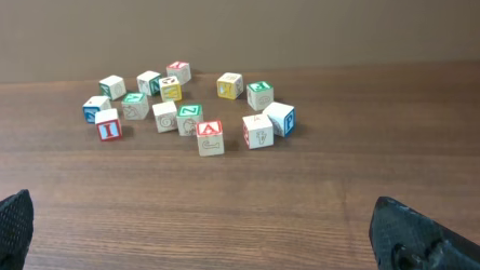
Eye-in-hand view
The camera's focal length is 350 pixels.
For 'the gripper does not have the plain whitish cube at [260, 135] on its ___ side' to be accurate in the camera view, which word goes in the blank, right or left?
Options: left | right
left
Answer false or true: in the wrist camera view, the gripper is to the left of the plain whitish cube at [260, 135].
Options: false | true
true
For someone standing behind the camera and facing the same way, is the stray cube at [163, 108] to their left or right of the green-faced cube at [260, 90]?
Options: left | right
left
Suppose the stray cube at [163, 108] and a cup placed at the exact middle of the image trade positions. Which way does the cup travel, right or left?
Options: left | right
left
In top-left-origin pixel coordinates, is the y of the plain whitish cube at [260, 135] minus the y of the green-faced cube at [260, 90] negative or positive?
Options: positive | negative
positive
